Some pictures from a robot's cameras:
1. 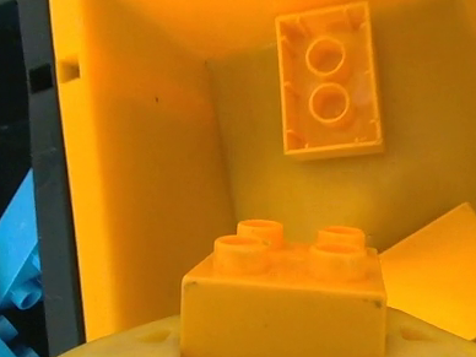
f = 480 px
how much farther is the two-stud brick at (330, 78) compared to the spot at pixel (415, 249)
21 mm.
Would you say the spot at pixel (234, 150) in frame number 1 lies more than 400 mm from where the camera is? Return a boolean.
False
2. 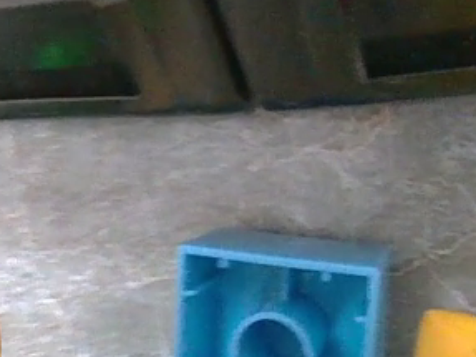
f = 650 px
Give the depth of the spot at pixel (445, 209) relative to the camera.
116 mm.
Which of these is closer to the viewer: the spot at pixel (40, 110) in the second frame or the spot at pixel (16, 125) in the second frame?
The spot at pixel (40, 110) in the second frame.
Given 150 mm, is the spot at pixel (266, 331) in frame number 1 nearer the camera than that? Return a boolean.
True
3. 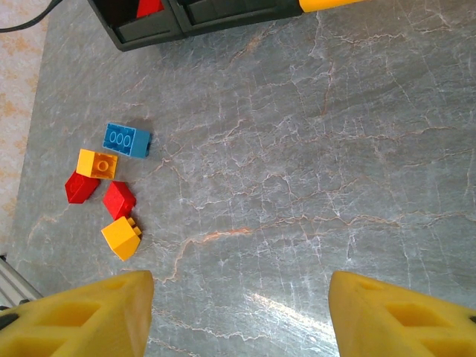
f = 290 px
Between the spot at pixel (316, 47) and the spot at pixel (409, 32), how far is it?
64 mm.
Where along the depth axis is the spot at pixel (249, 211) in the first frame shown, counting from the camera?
181 mm.
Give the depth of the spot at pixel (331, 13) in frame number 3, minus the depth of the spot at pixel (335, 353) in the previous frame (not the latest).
110 mm.
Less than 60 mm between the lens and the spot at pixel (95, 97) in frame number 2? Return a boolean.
False
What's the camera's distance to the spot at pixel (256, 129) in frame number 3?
251 mm.
